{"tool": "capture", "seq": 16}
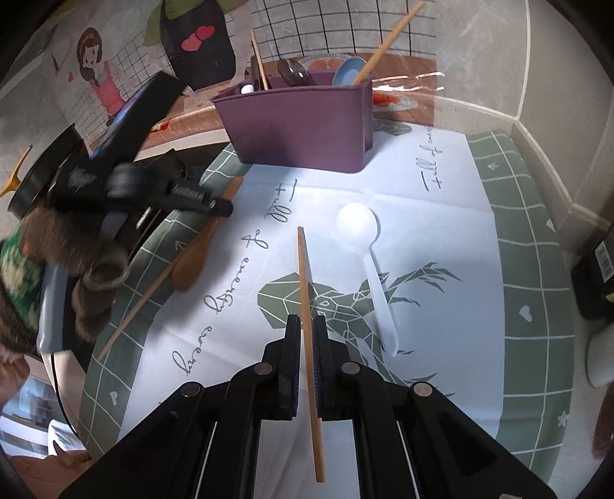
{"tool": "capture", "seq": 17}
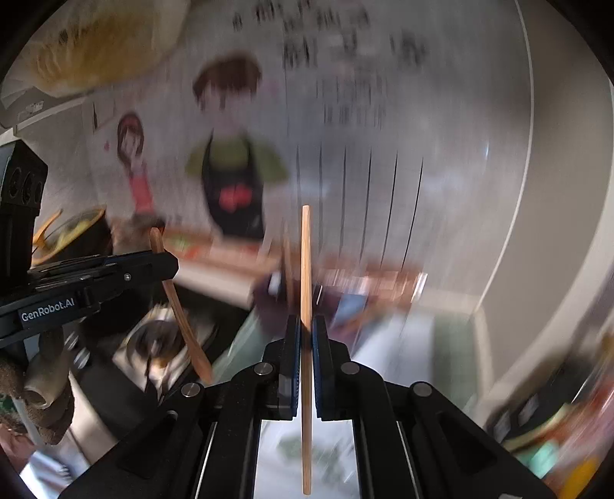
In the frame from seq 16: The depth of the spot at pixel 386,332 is 6.0 inches.
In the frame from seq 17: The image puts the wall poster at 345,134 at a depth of 12.7 inches.
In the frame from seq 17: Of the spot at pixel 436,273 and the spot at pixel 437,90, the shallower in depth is the spot at pixel 437,90.
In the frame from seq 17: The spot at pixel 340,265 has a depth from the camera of 18.1 inches.
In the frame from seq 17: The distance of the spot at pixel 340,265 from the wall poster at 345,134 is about 9.6 inches.
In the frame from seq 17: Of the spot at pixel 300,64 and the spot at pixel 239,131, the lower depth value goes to the spot at pixel 300,64.
